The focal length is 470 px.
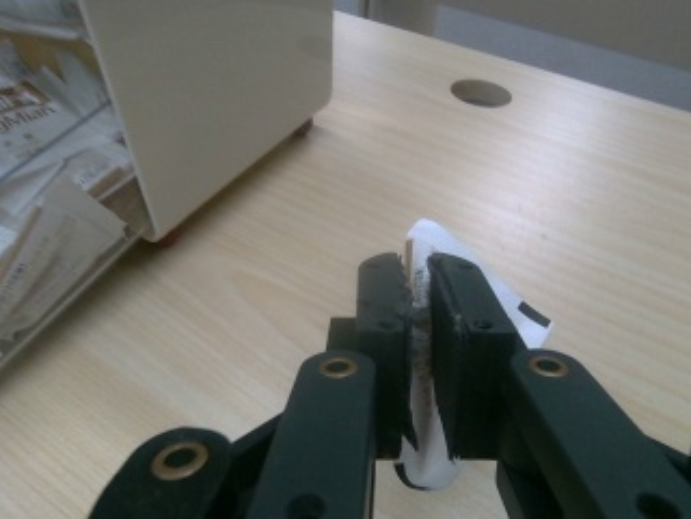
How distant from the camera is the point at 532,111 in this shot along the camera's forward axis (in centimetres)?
35.0

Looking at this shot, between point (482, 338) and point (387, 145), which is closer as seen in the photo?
point (482, 338)

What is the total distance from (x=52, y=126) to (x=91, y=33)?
0.217 feet

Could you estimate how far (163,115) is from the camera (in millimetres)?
184

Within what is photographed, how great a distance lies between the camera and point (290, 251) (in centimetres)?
23.3

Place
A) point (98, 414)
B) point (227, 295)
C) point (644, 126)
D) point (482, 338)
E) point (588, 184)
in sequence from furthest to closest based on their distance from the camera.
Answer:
point (644, 126) → point (588, 184) → point (227, 295) → point (98, 414) → point (482, 338)

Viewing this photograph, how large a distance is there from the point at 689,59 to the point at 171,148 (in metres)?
1.443

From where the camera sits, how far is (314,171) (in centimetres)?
27.9

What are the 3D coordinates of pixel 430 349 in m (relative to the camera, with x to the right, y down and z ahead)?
(0.018, 0.018, 0.095)

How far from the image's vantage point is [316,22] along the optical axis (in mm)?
252

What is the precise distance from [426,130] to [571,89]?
0.154 meters

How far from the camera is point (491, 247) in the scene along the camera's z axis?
0.242 meters

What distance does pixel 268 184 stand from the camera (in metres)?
0.269

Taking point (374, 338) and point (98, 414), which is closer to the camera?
point (374, 338)

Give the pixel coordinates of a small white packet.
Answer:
(504, 295)

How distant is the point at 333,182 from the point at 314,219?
34mm

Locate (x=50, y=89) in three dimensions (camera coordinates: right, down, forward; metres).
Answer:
(-0.126, -0.073, 0.207)

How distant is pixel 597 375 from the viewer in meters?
0.191
